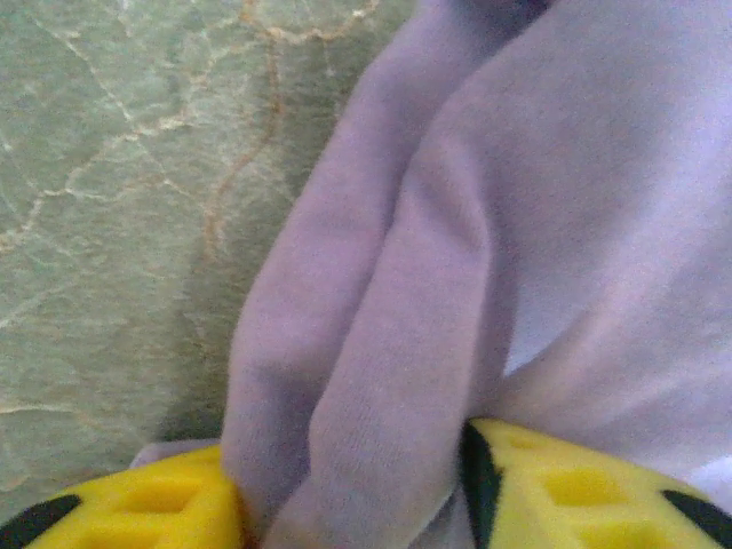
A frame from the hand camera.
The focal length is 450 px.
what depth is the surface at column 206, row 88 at 0.066 m
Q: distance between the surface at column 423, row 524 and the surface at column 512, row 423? 0.026 m
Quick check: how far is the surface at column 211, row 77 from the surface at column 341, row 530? 0.071 m
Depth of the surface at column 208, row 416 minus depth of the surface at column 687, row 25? 0.021 m
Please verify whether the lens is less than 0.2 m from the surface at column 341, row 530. yep
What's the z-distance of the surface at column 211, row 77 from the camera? 0.066 m
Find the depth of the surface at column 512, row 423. 0.089 m
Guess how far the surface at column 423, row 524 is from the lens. 0.077 m
